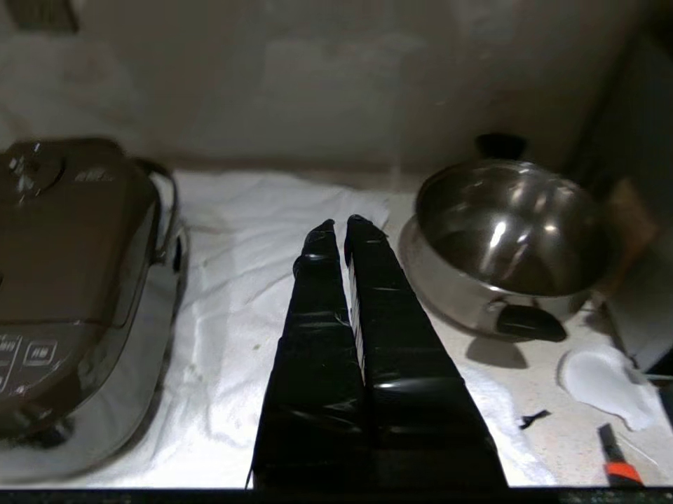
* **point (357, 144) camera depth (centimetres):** 76
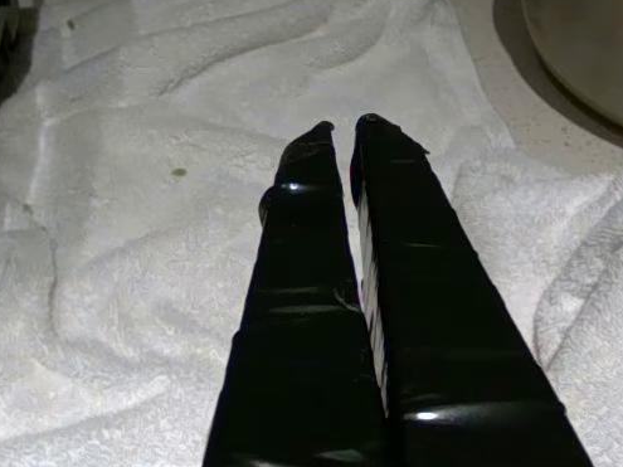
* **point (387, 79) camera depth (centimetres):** 49
